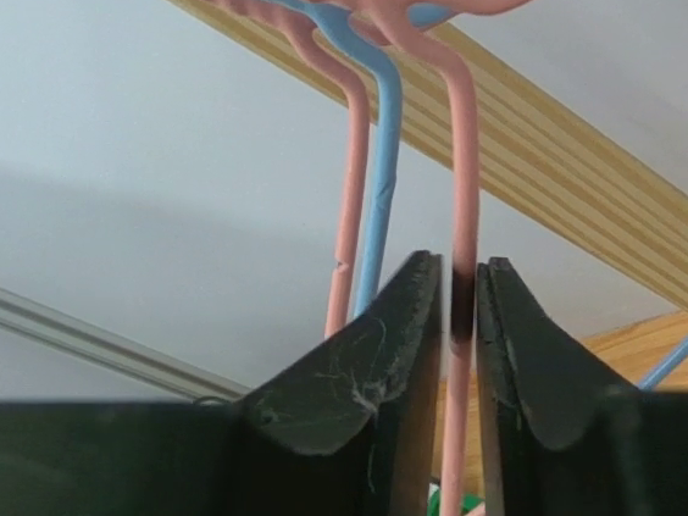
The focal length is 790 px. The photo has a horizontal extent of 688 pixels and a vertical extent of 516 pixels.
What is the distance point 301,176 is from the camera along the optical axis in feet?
1.938

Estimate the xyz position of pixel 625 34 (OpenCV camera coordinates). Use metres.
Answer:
(0.152, -0.121, 0.402)

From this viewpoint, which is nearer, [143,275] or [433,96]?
[433,96]

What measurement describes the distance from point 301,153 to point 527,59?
0.624 feet

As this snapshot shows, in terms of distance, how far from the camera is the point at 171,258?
75.9 cm

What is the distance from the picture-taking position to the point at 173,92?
534 mm

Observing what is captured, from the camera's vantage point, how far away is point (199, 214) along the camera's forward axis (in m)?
0.673

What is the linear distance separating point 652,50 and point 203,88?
285mm

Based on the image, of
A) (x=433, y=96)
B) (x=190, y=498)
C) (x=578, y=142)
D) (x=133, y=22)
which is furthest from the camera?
(x=133, y=22)

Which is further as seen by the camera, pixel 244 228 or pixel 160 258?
pixel 160 258

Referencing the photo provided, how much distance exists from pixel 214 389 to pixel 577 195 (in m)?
0.753

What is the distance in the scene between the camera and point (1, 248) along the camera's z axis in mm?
815

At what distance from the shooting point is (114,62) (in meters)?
0.521

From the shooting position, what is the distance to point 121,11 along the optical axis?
0.475 metres

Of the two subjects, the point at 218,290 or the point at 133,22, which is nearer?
the point at 133,22

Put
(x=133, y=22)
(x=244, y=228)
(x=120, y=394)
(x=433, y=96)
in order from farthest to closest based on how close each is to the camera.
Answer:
(x=120, y=394) > (x=244, y=228) > (x=133, y=22) > (x=433, y=96)

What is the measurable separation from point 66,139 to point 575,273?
1.337 ft

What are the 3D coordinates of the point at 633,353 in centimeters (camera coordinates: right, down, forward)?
(25.1, 8.3, 66.2)

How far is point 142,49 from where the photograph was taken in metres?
0.502

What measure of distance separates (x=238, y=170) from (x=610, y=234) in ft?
1.081

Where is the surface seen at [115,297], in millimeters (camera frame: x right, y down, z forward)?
(-234, 38, 869)

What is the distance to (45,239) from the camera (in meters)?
0.777

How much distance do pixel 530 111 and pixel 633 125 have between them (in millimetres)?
186
